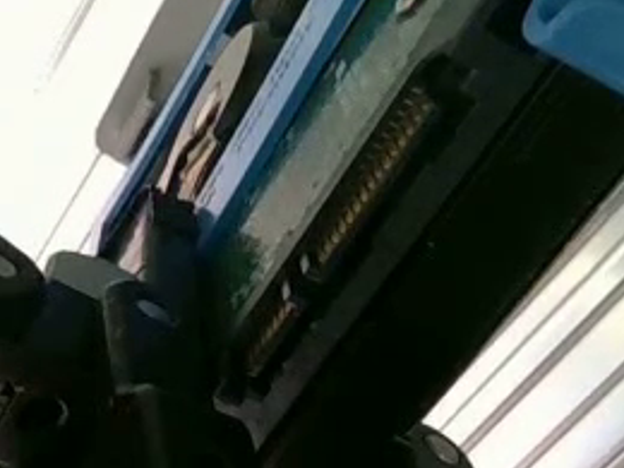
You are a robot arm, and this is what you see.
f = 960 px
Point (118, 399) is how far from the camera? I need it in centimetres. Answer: 9.6
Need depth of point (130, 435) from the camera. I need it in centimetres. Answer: 8.9
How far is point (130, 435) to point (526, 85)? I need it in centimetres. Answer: 5.4
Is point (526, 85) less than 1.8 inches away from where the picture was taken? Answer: No.
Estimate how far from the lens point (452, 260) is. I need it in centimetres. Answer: 11.1
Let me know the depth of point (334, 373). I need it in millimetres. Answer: 115
